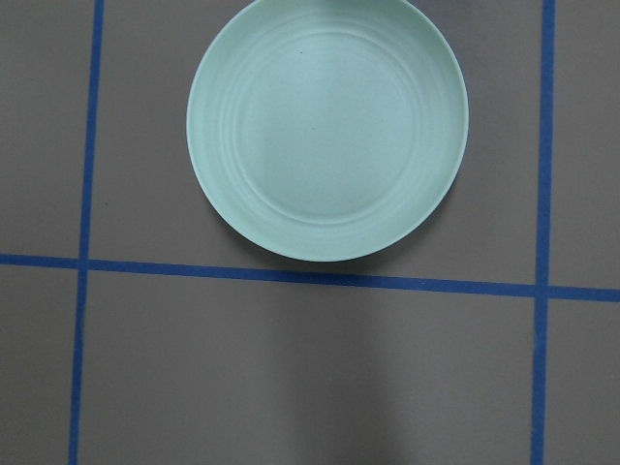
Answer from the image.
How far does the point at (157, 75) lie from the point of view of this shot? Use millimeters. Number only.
418
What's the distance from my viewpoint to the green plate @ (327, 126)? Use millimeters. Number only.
387
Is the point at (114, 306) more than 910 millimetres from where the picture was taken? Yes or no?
no
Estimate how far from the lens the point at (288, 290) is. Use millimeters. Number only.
394
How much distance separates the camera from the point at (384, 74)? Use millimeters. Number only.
380
